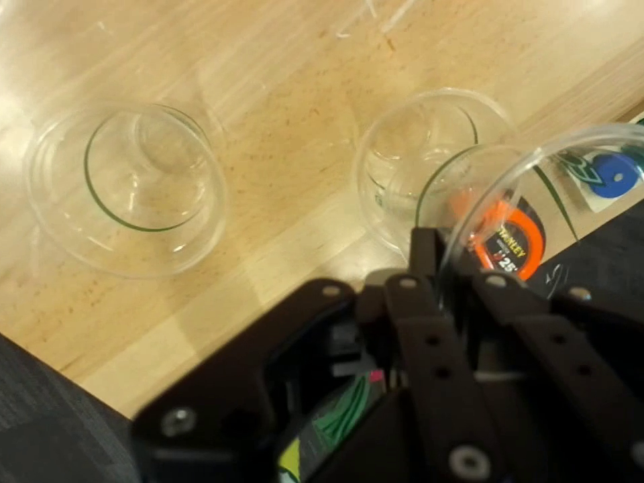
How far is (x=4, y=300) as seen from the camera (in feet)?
1.315

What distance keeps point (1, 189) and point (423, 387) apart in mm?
369

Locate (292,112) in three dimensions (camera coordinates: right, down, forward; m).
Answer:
(-0.020, -0.090, 0.343)

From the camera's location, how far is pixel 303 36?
320 mm

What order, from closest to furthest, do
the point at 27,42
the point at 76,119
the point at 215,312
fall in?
1. the point at 27,42
2. the point at 76,119
3. the point at 215,312

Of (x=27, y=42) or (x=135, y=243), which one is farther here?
(x=135, y=243)

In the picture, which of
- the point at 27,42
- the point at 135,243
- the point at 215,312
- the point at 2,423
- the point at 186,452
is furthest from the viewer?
the point at 2,423

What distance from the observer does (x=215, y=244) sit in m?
0.388

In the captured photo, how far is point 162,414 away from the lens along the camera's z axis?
0.287 feet

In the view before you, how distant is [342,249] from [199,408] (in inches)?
12.24

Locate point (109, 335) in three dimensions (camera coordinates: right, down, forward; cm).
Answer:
(-17.6, 7.8, 42.2)

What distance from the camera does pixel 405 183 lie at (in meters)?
0.371

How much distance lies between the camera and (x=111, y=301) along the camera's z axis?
1.337 ft

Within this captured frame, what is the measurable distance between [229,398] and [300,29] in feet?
0.925

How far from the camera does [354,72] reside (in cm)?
33.2

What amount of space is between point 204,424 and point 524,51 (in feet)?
1.102

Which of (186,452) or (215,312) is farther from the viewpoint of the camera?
(215,312)

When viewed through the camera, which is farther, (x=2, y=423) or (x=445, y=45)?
(x=2, y=423)

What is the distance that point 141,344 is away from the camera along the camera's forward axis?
0.430 meters

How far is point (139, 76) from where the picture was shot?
328 millimetres

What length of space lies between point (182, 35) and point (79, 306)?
0.753 feet

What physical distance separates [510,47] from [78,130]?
300 mm

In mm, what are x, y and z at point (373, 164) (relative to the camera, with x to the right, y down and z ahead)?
(39, -58, 363)
